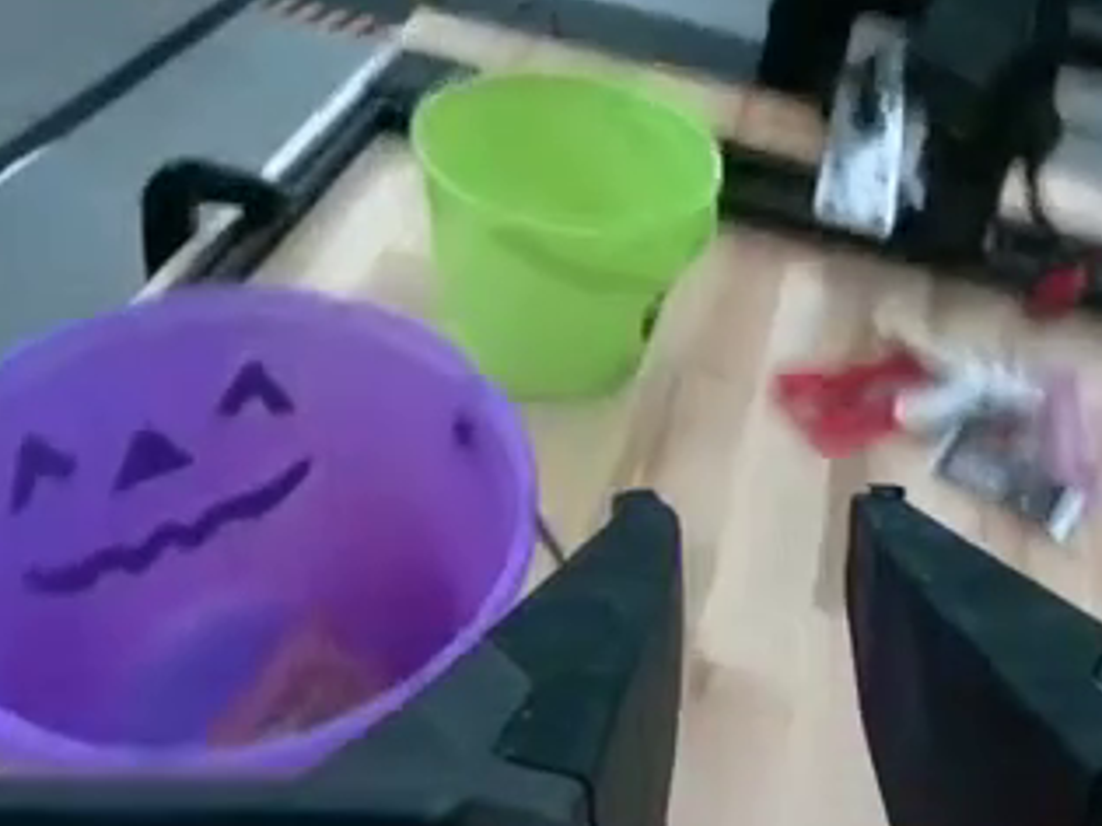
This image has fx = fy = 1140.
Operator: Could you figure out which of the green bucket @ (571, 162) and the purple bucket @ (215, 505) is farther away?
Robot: green bucket
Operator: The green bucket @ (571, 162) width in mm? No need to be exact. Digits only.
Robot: 125
